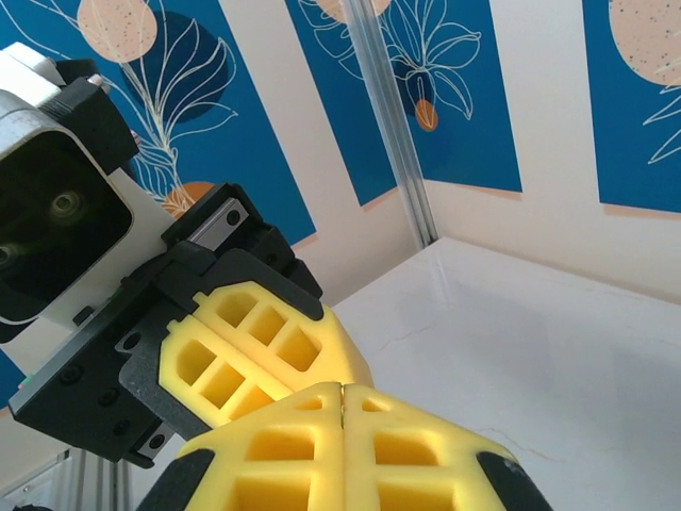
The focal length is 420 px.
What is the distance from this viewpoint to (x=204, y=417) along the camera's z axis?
10.8 cm

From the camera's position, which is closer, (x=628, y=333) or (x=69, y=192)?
(x=69, y=192)

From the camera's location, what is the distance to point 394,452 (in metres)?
0.073

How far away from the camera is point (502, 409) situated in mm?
484

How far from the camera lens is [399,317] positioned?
0.707 metres

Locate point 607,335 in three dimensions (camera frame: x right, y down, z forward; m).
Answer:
(0.338, 0.101, 0.521)

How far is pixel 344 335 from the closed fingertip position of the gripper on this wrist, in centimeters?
2.9

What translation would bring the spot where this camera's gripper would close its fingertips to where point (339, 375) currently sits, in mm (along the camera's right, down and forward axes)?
(-1, -2, 17)

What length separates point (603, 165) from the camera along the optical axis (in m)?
0.524

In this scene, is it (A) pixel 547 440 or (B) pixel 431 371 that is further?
(B) pixel 431 371

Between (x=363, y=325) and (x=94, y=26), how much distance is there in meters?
0.608

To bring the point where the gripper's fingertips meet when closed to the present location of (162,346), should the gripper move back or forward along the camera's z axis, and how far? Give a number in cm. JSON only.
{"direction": "forward", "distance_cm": 2.8}

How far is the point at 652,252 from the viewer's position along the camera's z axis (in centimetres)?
52.6

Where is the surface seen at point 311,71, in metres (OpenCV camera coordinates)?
(-0.049, -0.329, 0.747)

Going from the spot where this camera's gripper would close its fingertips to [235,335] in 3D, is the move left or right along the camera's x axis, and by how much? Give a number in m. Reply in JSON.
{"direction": "left", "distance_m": 0.031}

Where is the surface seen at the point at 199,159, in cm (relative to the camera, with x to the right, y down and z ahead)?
(-23.1, -16.0, 69.4)

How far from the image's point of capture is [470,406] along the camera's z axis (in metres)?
0.504

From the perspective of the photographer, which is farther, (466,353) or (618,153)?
(466,353)

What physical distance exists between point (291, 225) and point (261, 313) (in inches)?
26.87

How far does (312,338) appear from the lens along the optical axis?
12.0 centimetres

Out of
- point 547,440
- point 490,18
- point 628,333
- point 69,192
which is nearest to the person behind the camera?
point 69,192

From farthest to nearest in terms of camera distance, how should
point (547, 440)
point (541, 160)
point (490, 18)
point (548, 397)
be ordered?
point (541, 160) → point (490, 18) → point (548, 397) → point (547, 440)

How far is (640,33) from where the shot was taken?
42.5 centimetres

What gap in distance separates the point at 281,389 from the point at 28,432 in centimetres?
78.2

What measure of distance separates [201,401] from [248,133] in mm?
672

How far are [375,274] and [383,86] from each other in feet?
1.260

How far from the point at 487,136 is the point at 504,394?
395 mm
